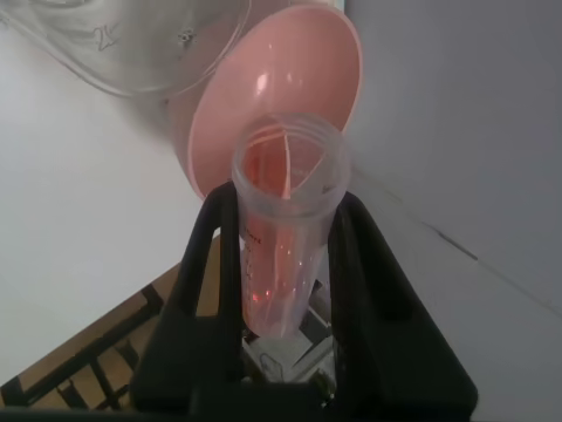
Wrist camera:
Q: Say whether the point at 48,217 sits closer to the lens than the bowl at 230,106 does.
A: yes
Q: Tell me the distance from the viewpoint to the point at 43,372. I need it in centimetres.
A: Maybe 71.5 centimetres.
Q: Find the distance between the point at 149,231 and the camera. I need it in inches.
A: I'd estimate 13.2 inches.
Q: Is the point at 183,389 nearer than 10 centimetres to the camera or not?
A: yes
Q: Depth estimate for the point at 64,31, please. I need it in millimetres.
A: About 199 millimetres from the camera.
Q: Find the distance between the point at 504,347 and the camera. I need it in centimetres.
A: 42.1 centimetres, roughly.
